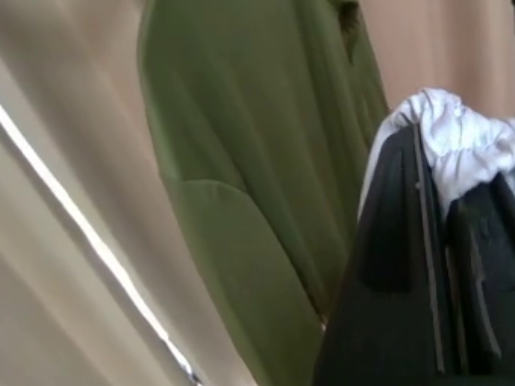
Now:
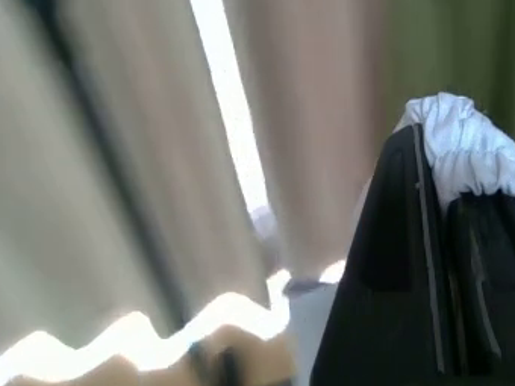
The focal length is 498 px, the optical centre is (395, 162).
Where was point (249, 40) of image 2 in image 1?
[98, 194]
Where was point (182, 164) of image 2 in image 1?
[63, 326]
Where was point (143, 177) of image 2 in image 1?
[23, 352]
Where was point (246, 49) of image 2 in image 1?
[98, 203]
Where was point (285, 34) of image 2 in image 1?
[135, 178]
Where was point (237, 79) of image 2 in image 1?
[97, 233]
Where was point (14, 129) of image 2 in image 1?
out of view
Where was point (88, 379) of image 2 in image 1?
out of view
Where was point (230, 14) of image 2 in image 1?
[71, 177]
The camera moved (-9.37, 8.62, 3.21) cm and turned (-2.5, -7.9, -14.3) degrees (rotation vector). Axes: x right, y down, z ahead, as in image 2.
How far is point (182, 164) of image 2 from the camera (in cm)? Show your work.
Same point in image 1: (63, 326)
Lens distortion: too large to triangulate
Depth by eye ~ 70.6 cm
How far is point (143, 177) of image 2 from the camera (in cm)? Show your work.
Same point in image 1: (23, 352)
Lens distortion: too large to triangulate
Depth by eye ~ 70.7 cm
